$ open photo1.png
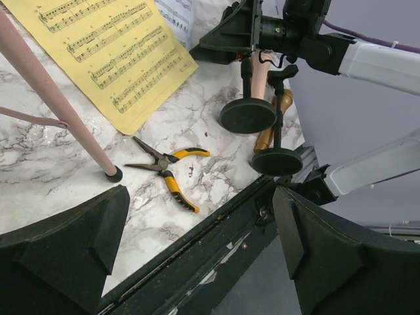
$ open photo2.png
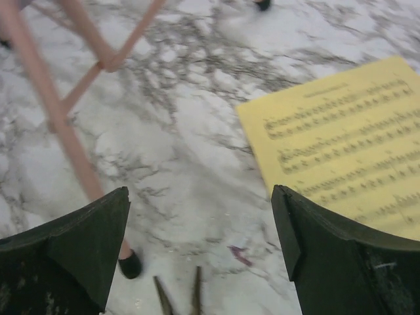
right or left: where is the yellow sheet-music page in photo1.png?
left
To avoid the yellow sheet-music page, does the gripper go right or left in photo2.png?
left
